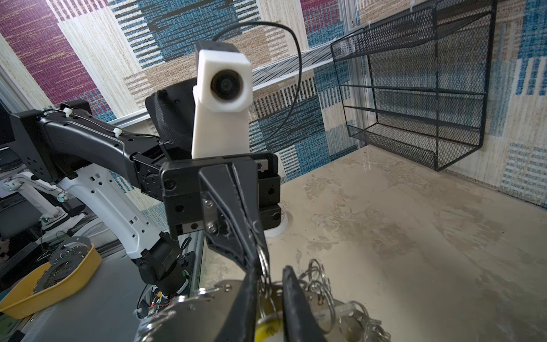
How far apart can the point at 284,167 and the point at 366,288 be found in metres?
0.516

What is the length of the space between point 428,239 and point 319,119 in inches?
20.37

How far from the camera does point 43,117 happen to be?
11.02 inches

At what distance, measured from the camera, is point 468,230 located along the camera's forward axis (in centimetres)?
37.5

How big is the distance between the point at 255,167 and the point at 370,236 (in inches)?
15.66

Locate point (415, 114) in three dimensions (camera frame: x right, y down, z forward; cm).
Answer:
(43.2, -15.1, 57.2)

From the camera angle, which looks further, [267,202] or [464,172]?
[464,172]

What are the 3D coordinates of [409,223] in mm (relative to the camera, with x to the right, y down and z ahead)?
(310, 116, 429)

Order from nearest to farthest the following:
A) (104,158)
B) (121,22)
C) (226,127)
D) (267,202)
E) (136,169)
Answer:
1. (226,127)
2. (267,202)
3. (136,169)
4. (104,158)
5. (121,22)

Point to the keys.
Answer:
(265, 330)

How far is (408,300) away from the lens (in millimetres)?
315

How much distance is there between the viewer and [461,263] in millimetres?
333

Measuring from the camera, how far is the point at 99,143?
0.267 m

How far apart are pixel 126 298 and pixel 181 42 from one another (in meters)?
0.704

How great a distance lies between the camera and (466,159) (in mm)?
485

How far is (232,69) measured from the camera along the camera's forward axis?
0.126 m

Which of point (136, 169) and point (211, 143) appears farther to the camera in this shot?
point (136, 169)

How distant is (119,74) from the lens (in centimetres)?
57.8
